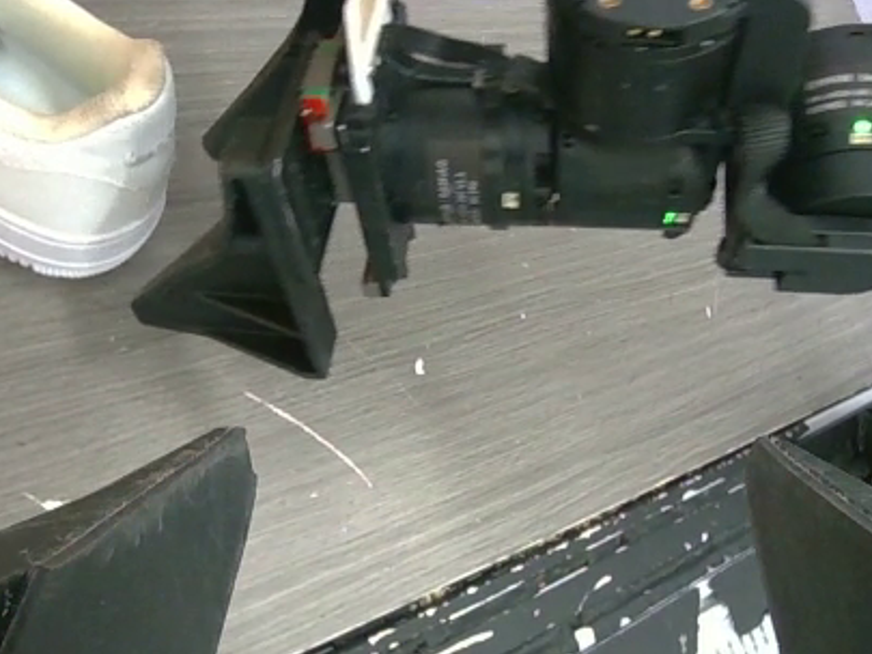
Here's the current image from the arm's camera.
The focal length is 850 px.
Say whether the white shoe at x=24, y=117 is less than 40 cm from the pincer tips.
yes
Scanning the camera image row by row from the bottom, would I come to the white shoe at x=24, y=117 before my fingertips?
no
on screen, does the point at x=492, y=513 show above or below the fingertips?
below
